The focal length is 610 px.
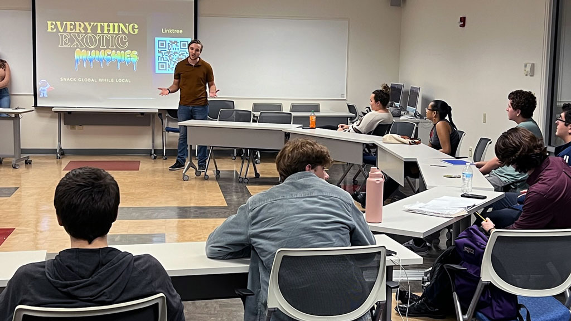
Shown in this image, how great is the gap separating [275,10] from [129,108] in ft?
9.20

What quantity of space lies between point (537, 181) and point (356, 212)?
125 cm

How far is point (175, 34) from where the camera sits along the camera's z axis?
9656mm

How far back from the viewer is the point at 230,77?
32.7 feet

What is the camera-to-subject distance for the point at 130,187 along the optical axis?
7.10 meters

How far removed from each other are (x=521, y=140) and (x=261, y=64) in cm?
723

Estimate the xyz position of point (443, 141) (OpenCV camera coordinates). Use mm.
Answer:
(1490, -176, 5793)

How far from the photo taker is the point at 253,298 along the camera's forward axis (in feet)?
7.32

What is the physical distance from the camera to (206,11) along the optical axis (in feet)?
32.0

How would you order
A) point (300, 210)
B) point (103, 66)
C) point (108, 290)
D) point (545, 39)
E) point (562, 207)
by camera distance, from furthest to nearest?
point (103, 66) → point (545, 39) → point (562, 207) → point (300, 210) → point (108, 290)

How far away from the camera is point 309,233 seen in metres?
2.17

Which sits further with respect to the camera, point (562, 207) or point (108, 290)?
point (562, 207)

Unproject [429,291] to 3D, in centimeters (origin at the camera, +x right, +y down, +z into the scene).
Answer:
(79, 72, 337)

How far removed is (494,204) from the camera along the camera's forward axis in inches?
172

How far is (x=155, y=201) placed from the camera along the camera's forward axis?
636cm

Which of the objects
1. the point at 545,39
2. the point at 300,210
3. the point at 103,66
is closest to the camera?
the point at 300,210

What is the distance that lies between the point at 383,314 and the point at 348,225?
0.46 m

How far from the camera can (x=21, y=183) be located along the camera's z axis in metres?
7.25

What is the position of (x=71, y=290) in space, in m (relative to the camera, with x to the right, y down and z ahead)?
(-0.55, 0.34, 1.59)

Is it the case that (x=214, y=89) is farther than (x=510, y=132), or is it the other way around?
(x=214, y=89)

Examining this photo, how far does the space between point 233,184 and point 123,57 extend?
11.4 feet

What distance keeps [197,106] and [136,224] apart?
294cm

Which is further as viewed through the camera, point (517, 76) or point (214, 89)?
point (214, 89)
